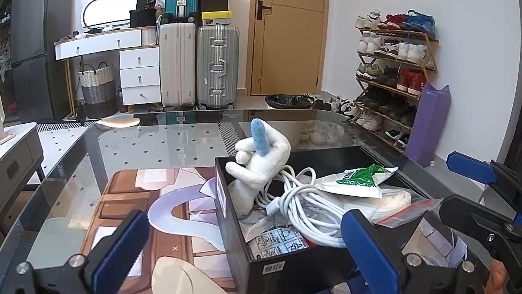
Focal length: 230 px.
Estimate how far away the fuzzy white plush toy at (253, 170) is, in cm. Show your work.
Real span: about 3.6 cm
Edge pixels: (235, 157), (270, 182)
Span in pixels = sqrt((270 - 235)^2 + (182 - 157)^2) = 43 px
Depth = focal length * real span / span in pixels = 230 * 3.6 / 43 = 19.3 cm
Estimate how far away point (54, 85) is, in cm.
147.3
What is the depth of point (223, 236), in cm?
19.9
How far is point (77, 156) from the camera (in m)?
0.335
